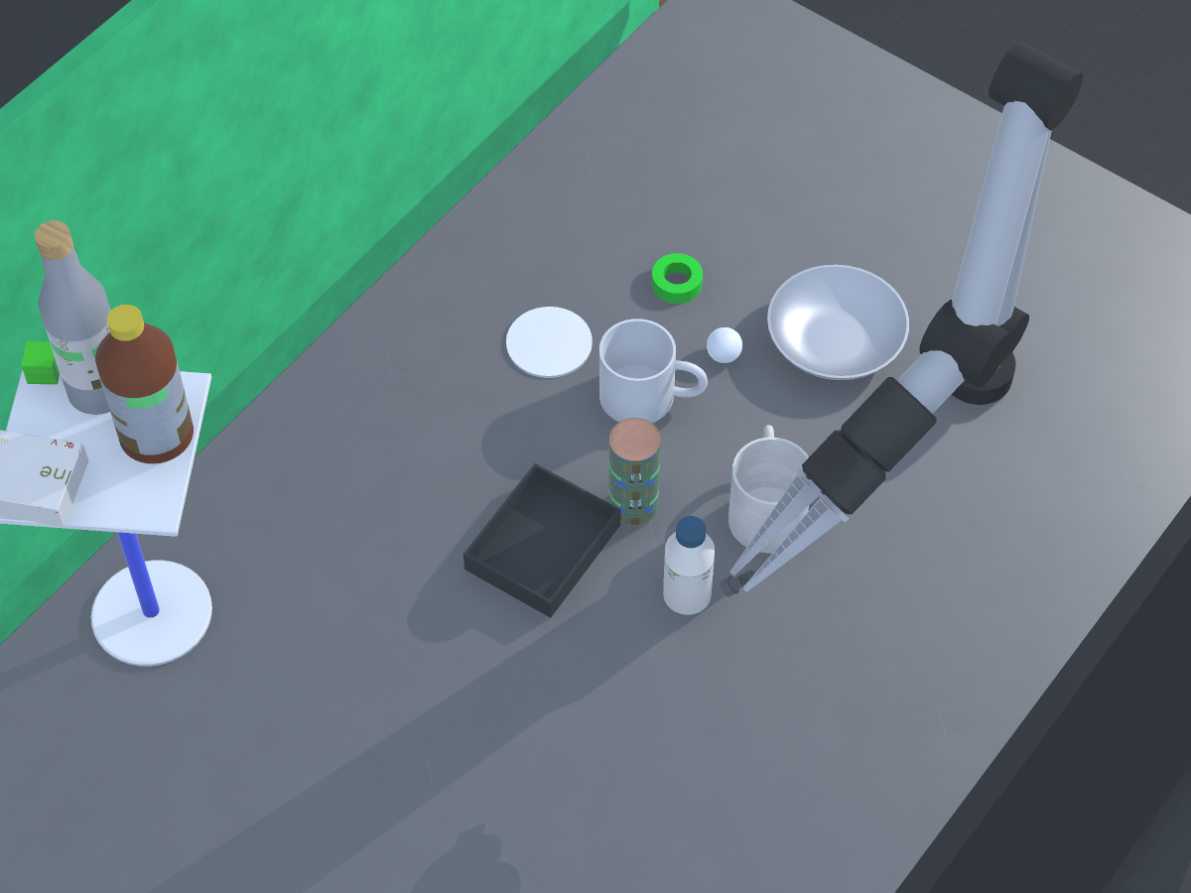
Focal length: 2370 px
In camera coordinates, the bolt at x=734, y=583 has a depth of 2.27 meters.
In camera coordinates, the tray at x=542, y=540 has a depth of 2.51 meters.
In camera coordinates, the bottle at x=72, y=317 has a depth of 2.10 meters.
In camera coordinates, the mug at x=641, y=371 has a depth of 2.63 meters.
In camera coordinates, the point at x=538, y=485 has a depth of 2.55 meters.
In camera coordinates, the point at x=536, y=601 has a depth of 2.45 meters.
